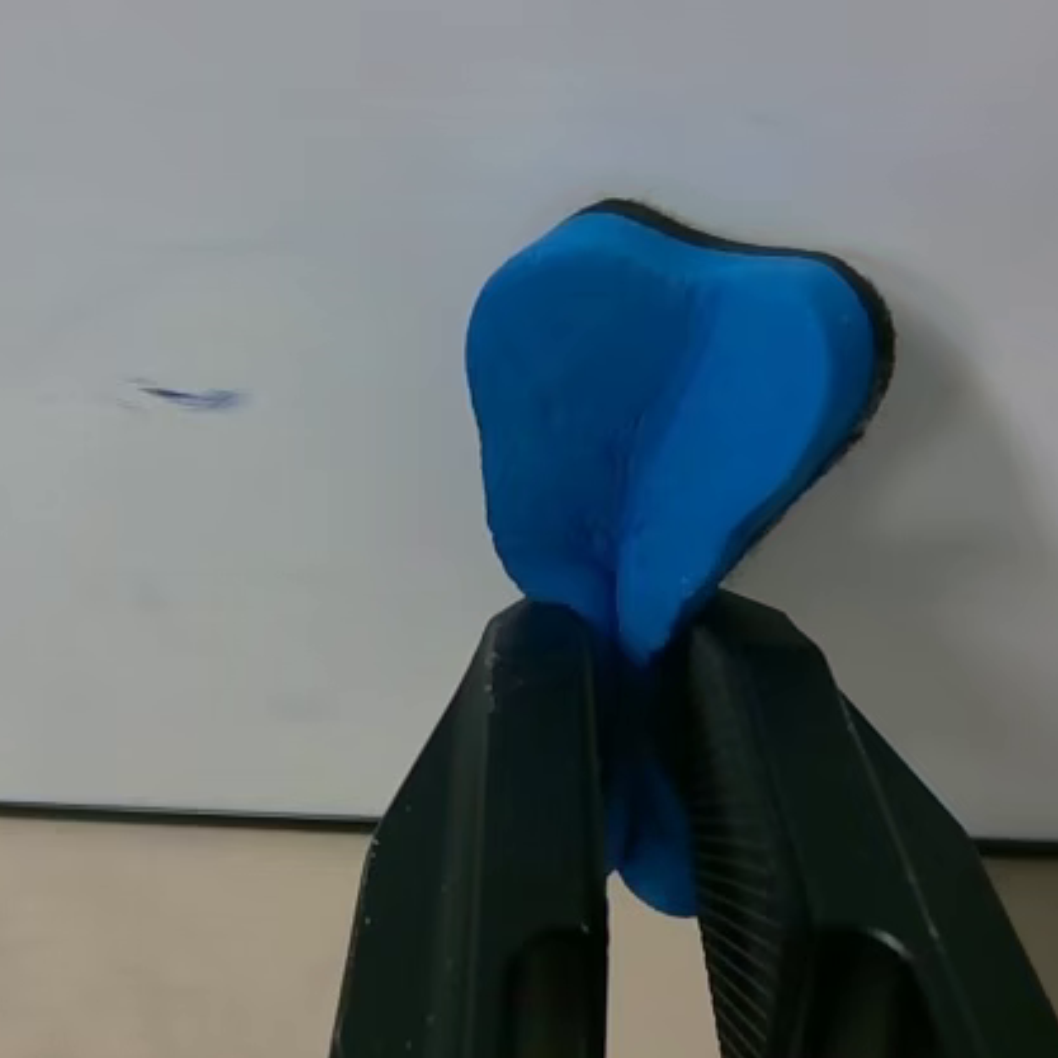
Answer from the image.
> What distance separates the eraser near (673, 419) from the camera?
3.4 in
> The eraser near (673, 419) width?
1.4 in
